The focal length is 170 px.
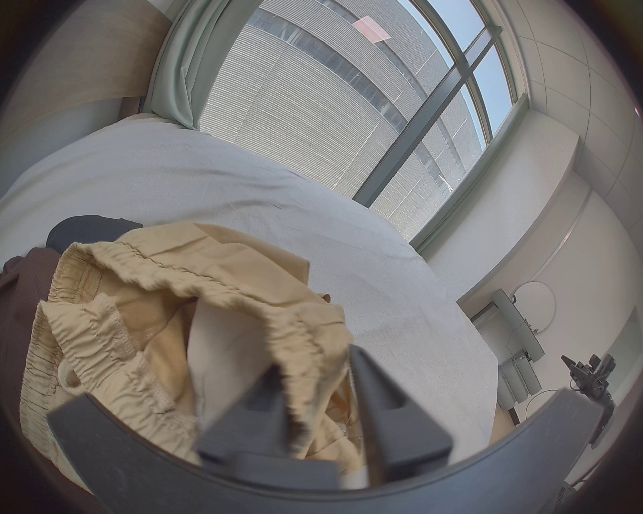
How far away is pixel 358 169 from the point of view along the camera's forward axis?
1273 mm

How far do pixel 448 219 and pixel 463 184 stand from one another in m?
0.432

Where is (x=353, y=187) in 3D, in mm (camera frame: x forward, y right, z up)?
(1386, 270, 582)

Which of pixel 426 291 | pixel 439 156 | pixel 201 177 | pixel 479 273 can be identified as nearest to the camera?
pixel 201 177

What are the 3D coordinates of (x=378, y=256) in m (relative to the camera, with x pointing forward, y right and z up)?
(0.639, 0.216, 0.004)

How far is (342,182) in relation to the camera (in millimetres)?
1315

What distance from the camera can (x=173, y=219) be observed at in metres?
0.218

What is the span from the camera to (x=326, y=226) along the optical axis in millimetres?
559

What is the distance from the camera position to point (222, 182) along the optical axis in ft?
1.268

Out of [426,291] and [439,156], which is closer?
[426,291]

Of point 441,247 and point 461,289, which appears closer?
point 461,289

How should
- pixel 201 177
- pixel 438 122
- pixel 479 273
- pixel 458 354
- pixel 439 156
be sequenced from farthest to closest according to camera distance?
pixel 479 273 > pixel 439 156 > pixel 438 122 > pixel 458 354 > pixel 201 177

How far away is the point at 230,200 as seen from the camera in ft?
1.138

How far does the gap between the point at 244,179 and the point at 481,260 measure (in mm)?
2194

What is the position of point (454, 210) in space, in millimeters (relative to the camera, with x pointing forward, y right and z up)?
(1631, 1504, 523)

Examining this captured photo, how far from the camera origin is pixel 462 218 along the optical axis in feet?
5.362

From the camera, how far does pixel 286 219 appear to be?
1.442ft

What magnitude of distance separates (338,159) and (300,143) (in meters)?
0.311

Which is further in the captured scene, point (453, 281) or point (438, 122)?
point (453, 281)

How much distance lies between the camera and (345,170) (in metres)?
1.249

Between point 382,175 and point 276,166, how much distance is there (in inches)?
34.83

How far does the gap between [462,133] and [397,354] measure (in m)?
2.038

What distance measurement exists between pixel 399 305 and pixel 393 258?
0.341 m
